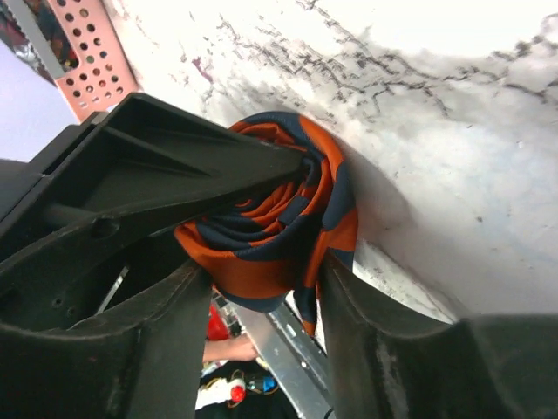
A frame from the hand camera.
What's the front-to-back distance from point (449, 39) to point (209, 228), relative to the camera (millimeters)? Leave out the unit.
62
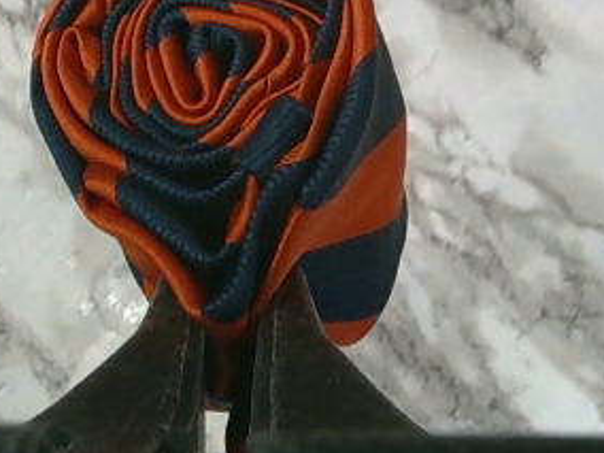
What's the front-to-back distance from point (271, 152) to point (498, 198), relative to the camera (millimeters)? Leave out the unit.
248
